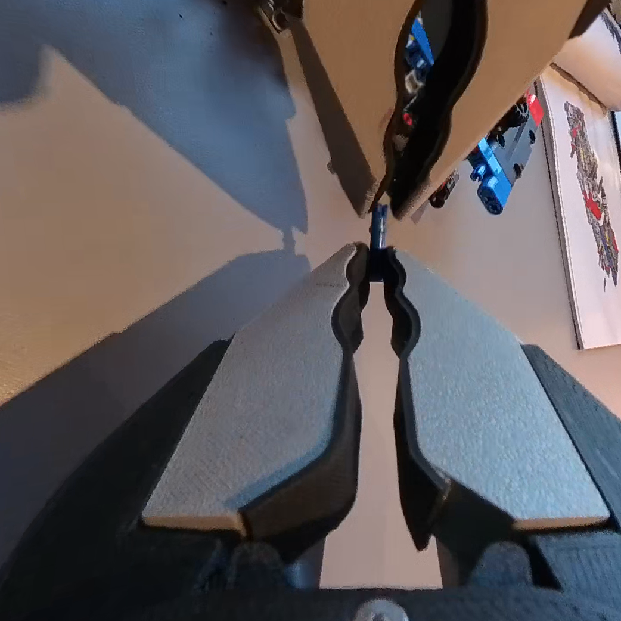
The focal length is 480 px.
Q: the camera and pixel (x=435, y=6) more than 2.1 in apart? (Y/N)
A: Y.
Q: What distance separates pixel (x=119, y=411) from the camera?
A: 13.4 cm.
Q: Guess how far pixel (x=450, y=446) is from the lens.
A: 7.2 cm.
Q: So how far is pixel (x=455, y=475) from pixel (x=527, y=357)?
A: 3.3 cm.
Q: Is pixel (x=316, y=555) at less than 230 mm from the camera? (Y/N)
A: Y.
